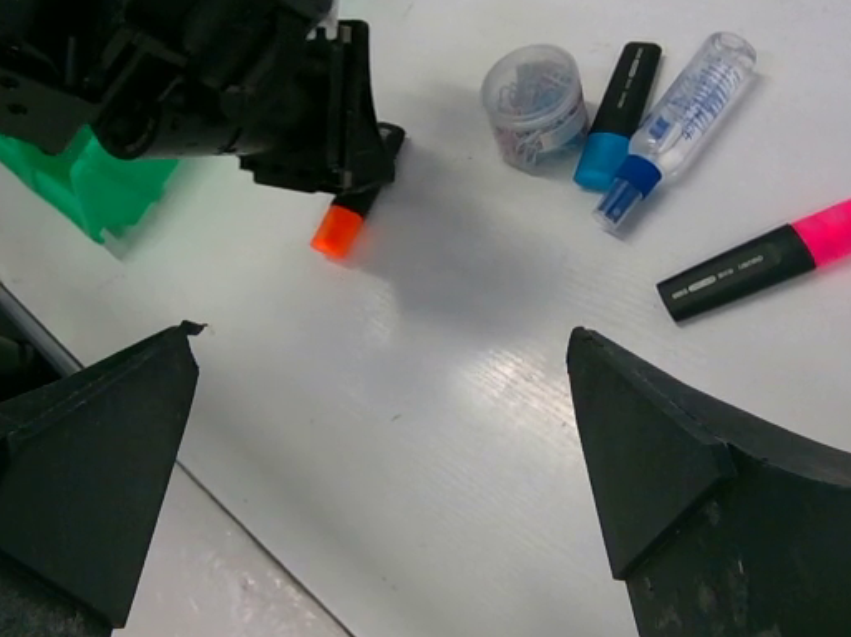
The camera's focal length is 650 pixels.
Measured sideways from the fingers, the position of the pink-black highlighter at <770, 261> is 0.190 meters to the right.
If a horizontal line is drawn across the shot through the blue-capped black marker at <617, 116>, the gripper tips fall below it.
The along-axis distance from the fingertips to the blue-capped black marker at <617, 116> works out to 0.241 meters.
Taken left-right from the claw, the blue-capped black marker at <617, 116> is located 0.134 meters to the right.
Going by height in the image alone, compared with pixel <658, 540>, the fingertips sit higher.
